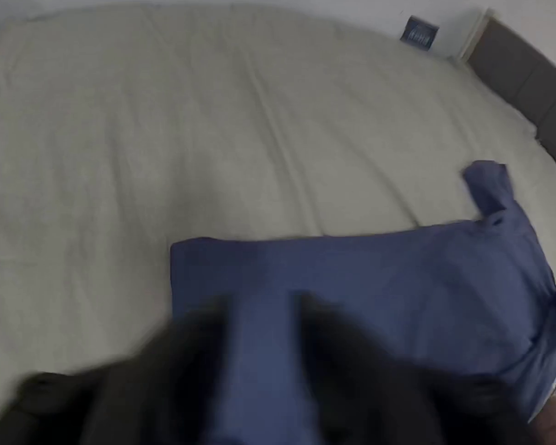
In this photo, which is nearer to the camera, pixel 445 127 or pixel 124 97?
pixel 124 97

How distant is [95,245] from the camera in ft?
0.658

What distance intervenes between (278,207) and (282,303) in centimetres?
9.7

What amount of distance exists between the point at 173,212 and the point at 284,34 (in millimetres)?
534

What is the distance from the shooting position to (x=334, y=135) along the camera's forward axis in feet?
1.142

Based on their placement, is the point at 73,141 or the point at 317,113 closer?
the point at 73,141

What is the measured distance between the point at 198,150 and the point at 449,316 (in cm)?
34.7

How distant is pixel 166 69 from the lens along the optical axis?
345 mm

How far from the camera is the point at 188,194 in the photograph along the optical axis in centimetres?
24.9

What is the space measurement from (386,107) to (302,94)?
0.176 m

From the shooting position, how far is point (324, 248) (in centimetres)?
25.5

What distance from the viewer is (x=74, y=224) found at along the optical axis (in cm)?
20.2

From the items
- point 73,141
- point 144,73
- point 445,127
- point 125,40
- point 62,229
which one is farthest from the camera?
point 445,127

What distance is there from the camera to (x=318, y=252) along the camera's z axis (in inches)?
9.88

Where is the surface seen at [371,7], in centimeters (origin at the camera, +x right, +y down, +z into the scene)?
(37.2, -77.7, 70.4)

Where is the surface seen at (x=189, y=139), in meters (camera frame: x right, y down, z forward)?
(-0.104, -0.096, 0.283)

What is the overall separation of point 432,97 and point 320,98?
362 millimetres

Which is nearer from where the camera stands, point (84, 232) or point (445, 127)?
point (84, 232)

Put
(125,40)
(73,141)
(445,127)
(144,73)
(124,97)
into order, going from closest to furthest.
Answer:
(73,141), (124,97), (144,73), (125,40), (445,127)

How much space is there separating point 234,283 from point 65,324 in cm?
15.4

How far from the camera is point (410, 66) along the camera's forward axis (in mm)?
618

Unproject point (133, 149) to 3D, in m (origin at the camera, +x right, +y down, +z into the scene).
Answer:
(-0.164, -0.078, 0.257)

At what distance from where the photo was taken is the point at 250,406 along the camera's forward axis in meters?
0.175
